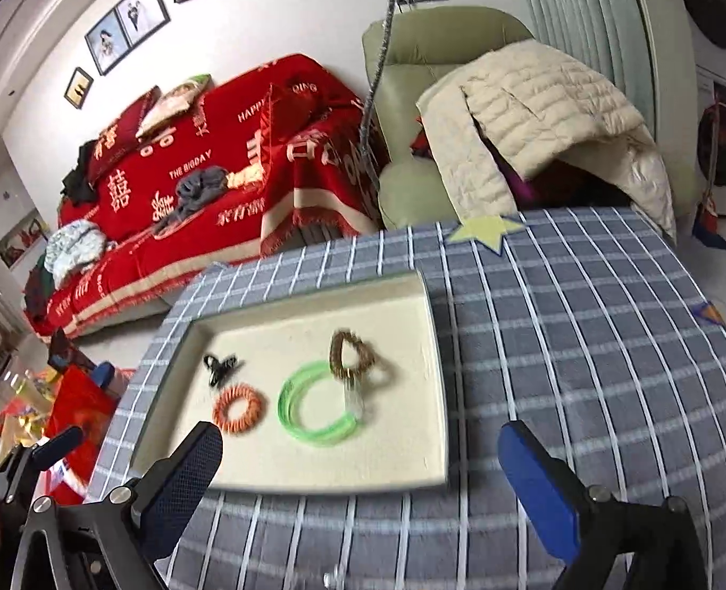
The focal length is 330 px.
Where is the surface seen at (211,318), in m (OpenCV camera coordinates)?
(-0.188, 0.026, 0.377)

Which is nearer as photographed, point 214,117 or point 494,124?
point 494,124

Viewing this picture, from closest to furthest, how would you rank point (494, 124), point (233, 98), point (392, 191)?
point (494, 124) → point (392, 191) → point (233, 98)

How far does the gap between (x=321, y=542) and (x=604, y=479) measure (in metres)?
0.204

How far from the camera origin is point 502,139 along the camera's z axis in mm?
530

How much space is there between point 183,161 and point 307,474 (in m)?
1.786

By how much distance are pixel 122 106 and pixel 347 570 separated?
8.277ft

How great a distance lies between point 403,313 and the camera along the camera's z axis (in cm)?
32.7

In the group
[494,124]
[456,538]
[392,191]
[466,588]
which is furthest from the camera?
[392,191]

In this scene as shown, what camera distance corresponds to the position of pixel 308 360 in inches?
12.26

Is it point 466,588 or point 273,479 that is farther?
point 273,479

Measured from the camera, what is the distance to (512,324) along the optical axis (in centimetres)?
27.9

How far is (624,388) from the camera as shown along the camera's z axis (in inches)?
7.62

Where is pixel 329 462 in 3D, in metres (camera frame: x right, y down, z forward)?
(-0.025, 0.126, 0.225)

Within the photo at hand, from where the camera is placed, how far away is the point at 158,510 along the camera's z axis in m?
0.057

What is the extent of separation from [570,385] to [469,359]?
0.090 metres

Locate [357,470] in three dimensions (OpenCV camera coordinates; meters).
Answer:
(-0.004, 0.127, 0.214)

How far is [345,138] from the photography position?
1050 millimetres

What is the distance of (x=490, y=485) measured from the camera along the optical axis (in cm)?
18.0

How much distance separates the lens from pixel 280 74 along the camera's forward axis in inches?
49.70

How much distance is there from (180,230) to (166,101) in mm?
880

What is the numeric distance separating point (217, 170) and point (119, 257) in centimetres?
65.8

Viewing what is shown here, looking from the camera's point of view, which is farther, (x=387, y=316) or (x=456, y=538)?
(x=387, y=316)
